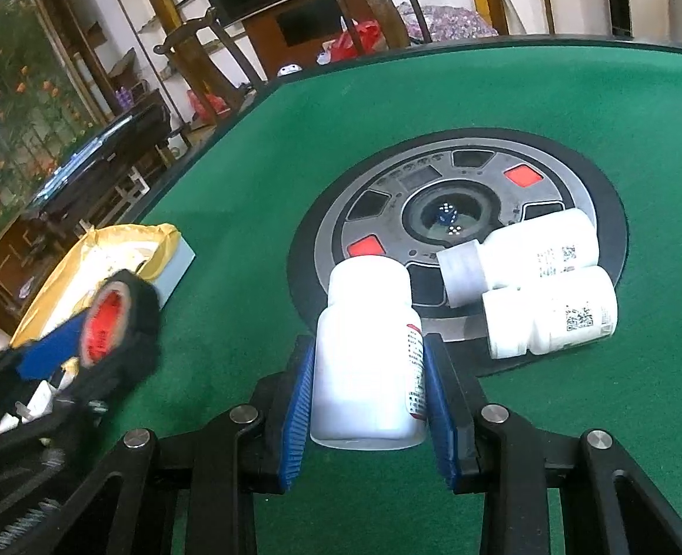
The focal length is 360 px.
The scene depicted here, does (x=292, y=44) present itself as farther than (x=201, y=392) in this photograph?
Yes

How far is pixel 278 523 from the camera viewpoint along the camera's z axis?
13.4 cm

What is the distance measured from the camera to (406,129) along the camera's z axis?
0.32m

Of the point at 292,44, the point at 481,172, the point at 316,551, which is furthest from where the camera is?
the point at 292,44

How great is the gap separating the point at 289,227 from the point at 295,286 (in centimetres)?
6.5

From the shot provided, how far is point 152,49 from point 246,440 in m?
3.23

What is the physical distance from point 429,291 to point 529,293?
6.5 centimetres

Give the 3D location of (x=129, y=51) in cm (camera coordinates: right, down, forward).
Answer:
(-190.5, -192.1, 232.3)

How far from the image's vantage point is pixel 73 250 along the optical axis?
329mm

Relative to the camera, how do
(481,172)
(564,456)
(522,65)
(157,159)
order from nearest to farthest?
1. (564,456)
2. (481,172)
3. (522,65)
4. (157,159)

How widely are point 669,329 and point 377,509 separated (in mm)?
155

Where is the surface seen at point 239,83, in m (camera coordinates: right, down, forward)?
(-0.792, -1.451, 2.408)

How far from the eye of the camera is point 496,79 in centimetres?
33.8

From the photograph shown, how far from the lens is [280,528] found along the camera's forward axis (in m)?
0.13

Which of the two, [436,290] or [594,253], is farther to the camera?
[436,290]

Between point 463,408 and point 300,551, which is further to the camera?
point 300,551

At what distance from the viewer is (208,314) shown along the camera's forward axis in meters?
0.24

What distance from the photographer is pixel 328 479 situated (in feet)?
0.47

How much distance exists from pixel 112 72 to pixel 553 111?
3.47 meters

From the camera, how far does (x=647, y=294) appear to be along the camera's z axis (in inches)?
5.23

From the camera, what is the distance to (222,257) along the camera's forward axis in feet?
0.94

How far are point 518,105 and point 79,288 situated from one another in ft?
1.64

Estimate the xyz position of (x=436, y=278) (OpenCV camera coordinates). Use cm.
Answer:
(5.2, 0.1, 19.2)
